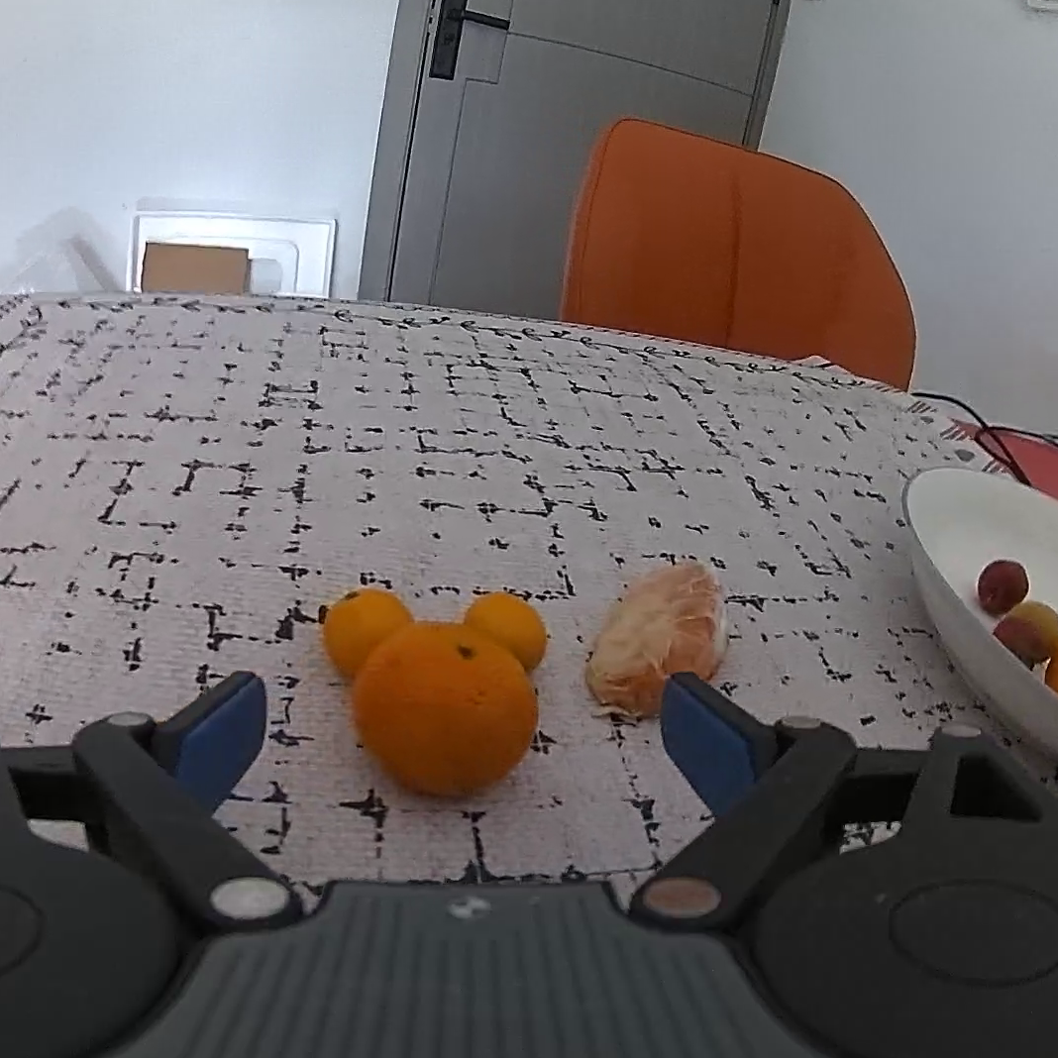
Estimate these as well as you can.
Operator: What gripper opening do I need for the whole orange seen at column 444, row 702 in cm? No need to be exact. Number only.
Robot: 4
Operator: distance from the whole orange seen at column 444, row 702 to the dark red fruit seen at column 1005, row 581 in cm? No need to be exact. Number only.
Robot: 25
Operator: Pick the nearer of the whole orange seen at column 444, row 702 and the dark red fruit seen at column 1005, row 581.
Robot: whole orange
